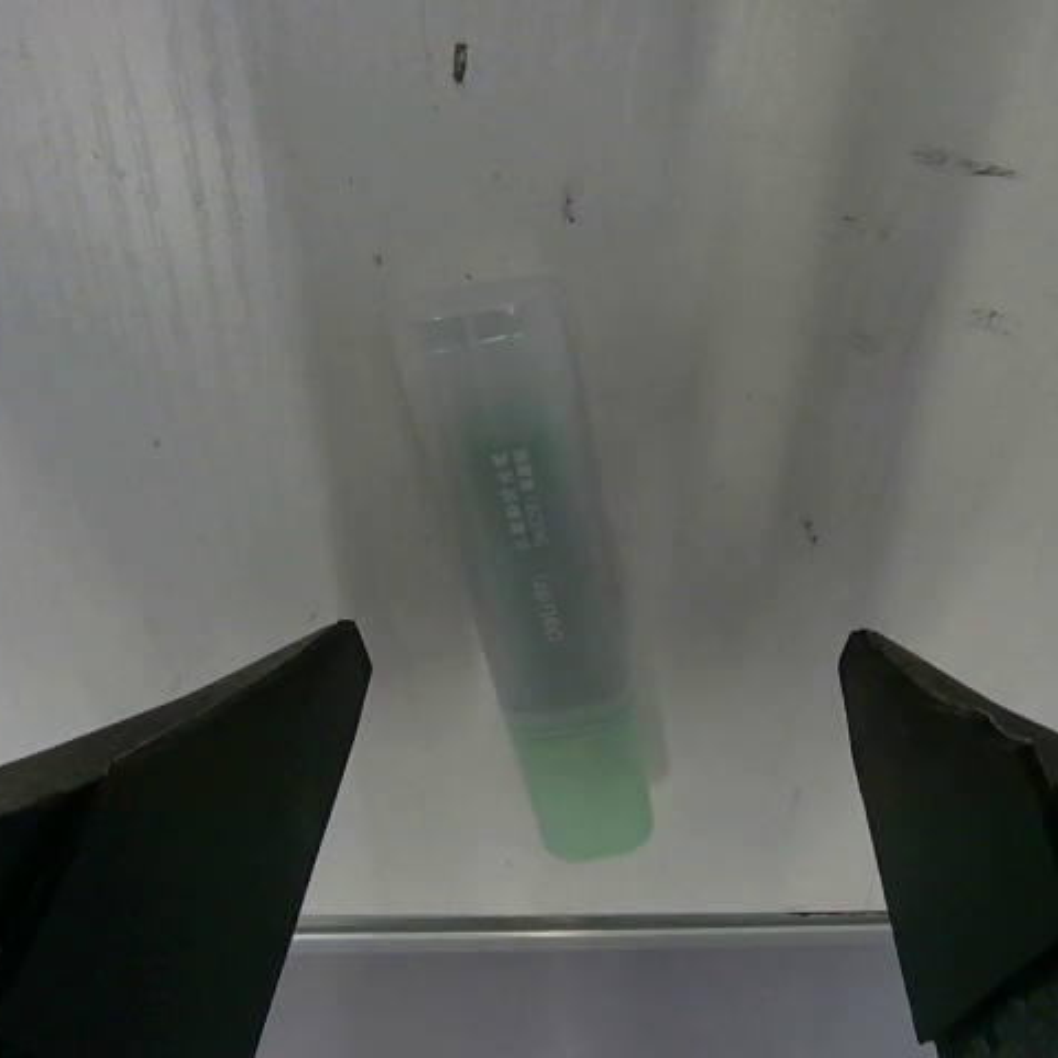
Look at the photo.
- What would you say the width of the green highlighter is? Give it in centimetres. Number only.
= 2.6
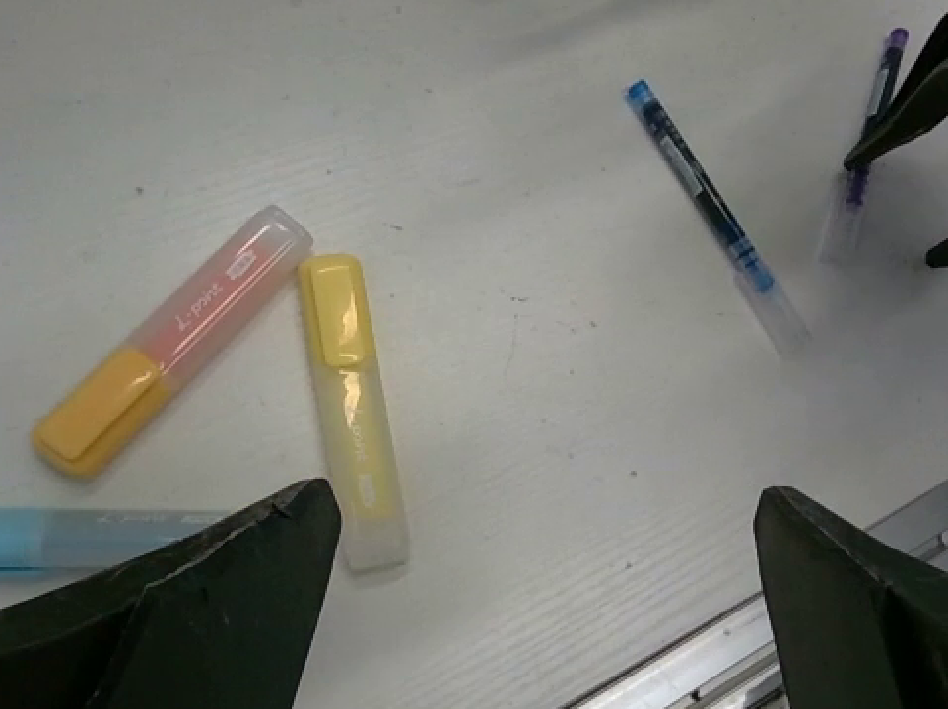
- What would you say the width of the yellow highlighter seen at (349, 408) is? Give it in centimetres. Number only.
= 2.3
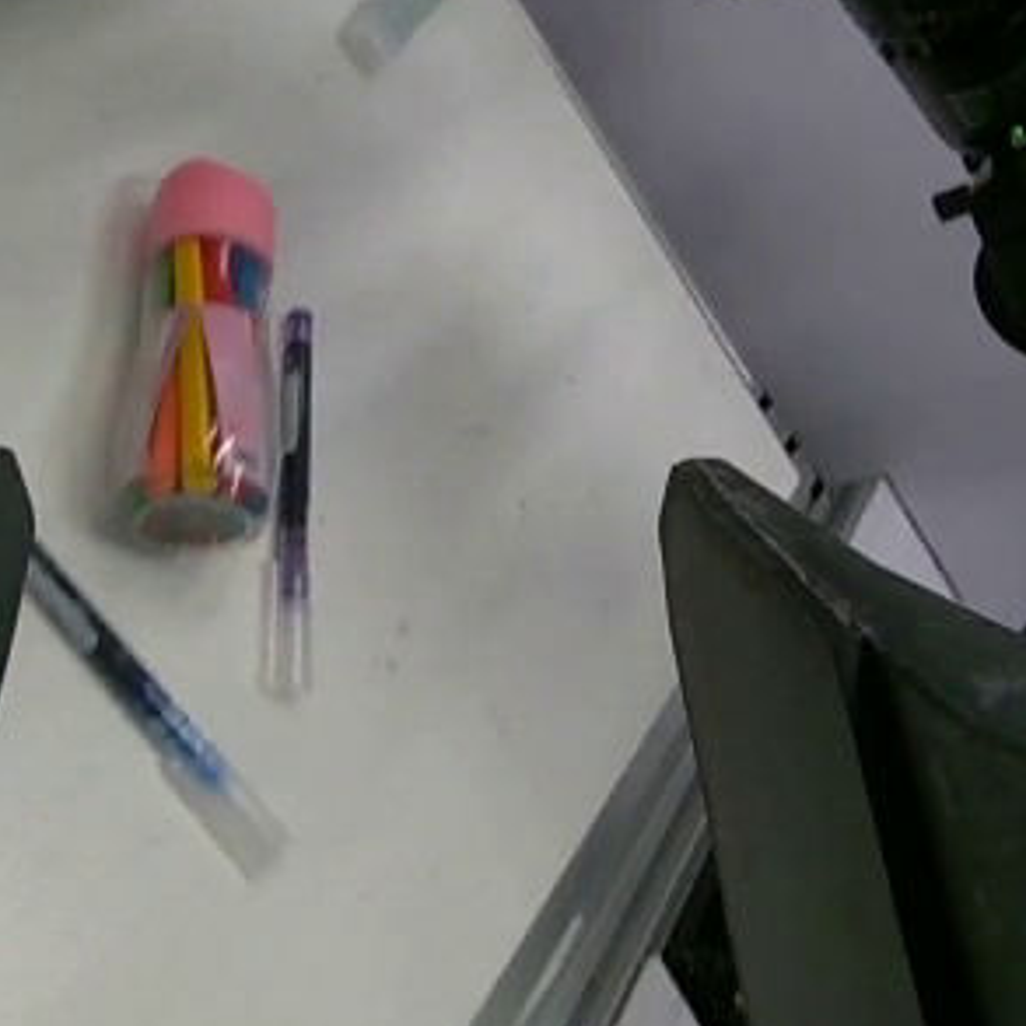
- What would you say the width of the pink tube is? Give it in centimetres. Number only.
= 4.3
